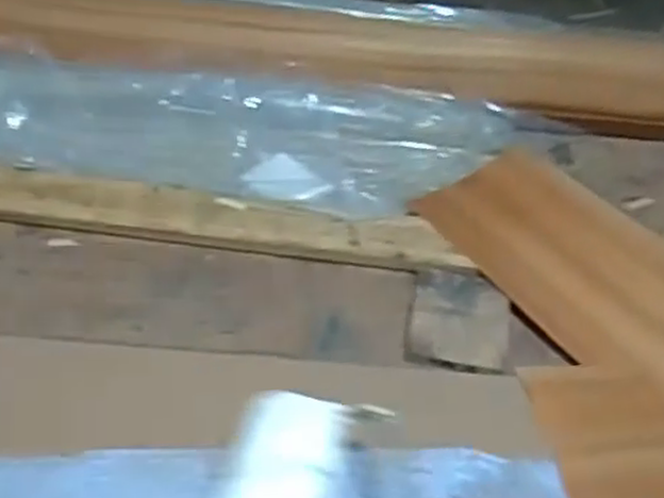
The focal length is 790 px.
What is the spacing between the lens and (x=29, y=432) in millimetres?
678

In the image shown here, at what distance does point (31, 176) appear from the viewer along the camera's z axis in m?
0.91

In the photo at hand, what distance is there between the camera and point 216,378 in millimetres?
715

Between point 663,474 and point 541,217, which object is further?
point 541,217

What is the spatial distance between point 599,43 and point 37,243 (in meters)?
1.15

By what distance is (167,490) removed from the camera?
616 millimetres

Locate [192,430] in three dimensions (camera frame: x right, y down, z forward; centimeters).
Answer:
(-12.5, 16.2, 70.5)

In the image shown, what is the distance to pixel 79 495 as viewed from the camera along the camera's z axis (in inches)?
24.41

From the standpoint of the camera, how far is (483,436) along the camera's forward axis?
0.69 m

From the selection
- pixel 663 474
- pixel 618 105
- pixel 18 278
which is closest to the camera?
pixel 663 474

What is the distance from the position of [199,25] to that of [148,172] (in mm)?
257

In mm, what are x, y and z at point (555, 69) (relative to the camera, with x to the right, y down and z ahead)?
(450, -360, 1590)

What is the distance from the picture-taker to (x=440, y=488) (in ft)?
2.09

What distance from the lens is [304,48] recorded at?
1.12m

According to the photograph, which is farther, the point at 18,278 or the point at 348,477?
the point at 18,278

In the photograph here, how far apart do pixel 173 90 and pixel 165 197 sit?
0.511 ft

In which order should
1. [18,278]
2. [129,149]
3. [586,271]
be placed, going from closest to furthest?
[18,278] → [586,271] → [129,149]

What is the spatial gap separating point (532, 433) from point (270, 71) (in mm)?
584

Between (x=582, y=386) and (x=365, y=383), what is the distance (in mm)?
240

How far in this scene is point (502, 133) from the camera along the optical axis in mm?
1067

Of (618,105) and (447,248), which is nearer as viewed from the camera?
(447,248)

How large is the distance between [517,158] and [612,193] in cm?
16.9

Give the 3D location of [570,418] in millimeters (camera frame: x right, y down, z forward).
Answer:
(237, 168, 777)
